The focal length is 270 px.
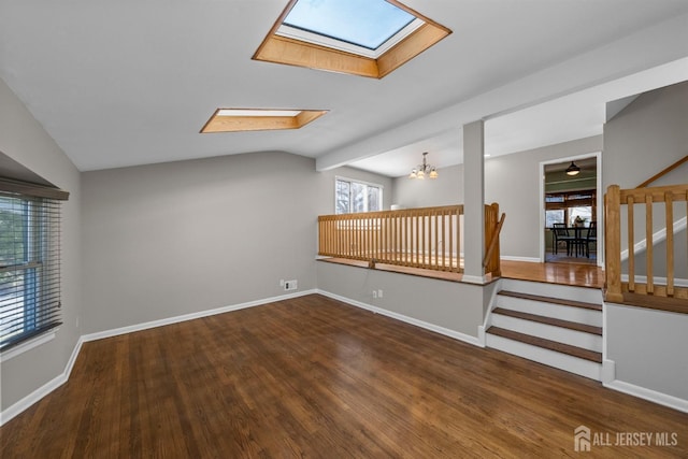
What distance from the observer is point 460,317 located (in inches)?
130

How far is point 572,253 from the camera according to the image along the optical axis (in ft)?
24.1

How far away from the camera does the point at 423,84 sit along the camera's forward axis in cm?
277

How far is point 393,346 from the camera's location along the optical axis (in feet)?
10.3

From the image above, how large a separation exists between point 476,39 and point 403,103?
1.17m

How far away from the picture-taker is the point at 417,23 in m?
2.12

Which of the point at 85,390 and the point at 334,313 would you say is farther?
the point at 334,313

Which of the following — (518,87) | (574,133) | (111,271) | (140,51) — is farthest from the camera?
(574,133)

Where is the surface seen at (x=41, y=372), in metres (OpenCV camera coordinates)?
(-2.55, 1.20, 2.29)

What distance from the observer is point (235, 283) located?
4.69 metres

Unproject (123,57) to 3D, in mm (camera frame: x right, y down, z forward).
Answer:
(-1263, -983, 1554)

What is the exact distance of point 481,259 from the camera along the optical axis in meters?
3.20

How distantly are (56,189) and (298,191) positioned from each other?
139 inches

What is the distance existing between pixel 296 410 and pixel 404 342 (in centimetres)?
160

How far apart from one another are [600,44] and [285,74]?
2.63 metres

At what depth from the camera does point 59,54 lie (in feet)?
4.64

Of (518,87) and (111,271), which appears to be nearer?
(518,87)

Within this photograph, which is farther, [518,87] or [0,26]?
[518,87]

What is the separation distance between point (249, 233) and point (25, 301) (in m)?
2.82

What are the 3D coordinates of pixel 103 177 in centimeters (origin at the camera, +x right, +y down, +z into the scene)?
(-320, -69, 362)

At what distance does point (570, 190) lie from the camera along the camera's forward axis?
847 centimetres

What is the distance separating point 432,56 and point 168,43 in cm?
194

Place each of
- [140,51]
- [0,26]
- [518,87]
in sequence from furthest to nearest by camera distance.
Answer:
[518,87] > [140,51] > [0,26]
